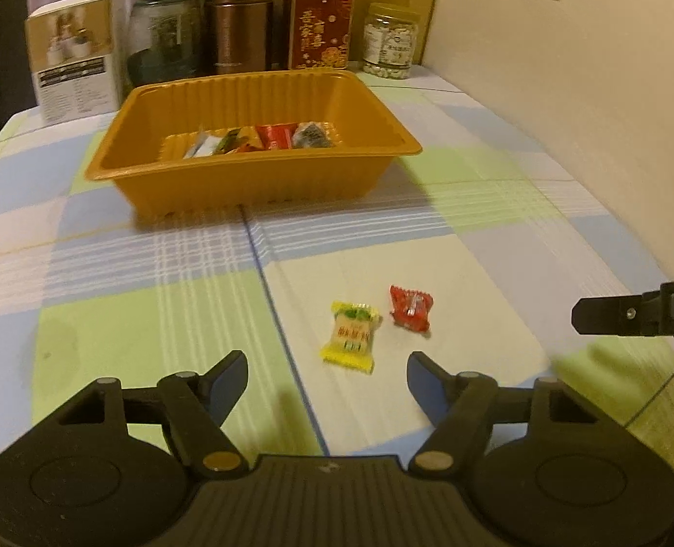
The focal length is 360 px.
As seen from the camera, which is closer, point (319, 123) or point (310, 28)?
point (319, 123)

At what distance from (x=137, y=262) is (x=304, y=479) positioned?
251mm

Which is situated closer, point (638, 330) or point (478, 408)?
point (478, 408)

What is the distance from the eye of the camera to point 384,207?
0.332 metres

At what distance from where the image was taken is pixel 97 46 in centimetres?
34.4

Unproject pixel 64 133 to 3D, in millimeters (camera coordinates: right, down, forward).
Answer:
(-383, -196, 375)

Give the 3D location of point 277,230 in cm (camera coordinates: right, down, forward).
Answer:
(-4.9, -3.5, 29.4)

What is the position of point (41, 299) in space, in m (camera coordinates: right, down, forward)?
(-0.227, 0.021, 0.211)

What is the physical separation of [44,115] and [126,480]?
58.6cm

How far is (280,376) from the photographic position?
20.9cm

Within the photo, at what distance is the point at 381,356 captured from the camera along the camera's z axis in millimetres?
226

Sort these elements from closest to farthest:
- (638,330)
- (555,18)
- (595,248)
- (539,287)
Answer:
(638,330)
(539,287)
(595,248)
(555,18)

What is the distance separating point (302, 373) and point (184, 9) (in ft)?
1.685

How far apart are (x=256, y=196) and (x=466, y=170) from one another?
25.3 cm

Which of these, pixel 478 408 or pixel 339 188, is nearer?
pixel 478 408

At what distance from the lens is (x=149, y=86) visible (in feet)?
1.138

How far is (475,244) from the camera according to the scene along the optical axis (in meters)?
0.312

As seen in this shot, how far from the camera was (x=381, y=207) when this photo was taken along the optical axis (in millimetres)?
330

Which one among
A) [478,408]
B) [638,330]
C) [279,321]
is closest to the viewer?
[478,408]

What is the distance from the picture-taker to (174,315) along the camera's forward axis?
228 mm

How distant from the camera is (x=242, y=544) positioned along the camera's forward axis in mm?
40

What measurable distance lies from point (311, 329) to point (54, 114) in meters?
0.511

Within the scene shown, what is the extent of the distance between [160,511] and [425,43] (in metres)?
0.866
